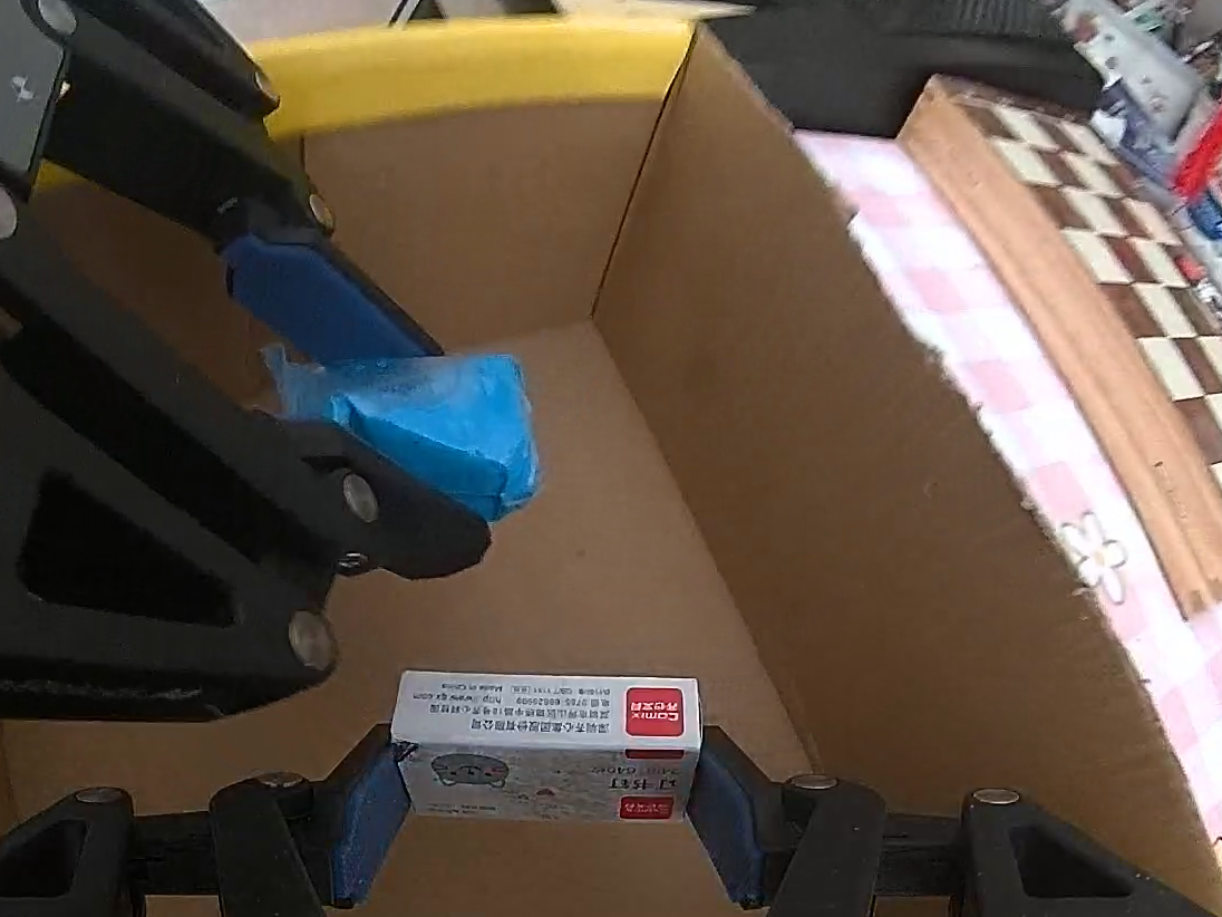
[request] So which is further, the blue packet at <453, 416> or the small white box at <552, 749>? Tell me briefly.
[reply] the blue packet
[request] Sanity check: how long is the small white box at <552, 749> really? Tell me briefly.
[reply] 1.8 inches.
